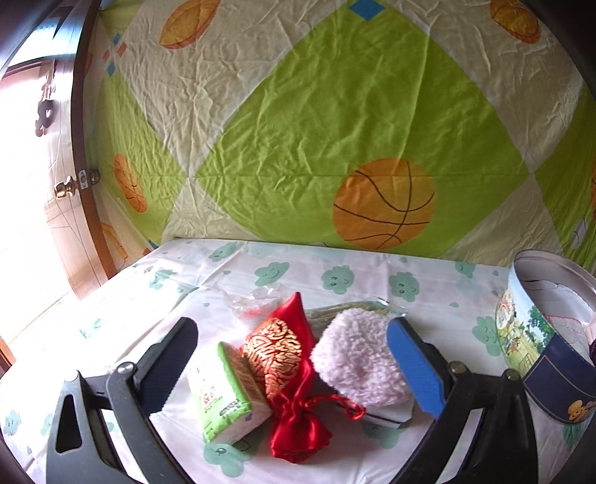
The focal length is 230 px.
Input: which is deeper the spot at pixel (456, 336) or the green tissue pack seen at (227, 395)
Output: The spot at pixel (456, 336)
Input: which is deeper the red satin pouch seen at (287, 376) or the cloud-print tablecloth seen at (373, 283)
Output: The cloud-print tablecloth
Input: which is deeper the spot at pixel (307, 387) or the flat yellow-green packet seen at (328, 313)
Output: The flat yellow-green packet seen at (328, 313)
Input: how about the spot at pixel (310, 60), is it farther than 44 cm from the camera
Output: No
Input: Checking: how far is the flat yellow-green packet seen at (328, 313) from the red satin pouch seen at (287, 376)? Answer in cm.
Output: 8.2 cm
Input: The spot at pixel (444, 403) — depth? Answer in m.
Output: 0.049 m
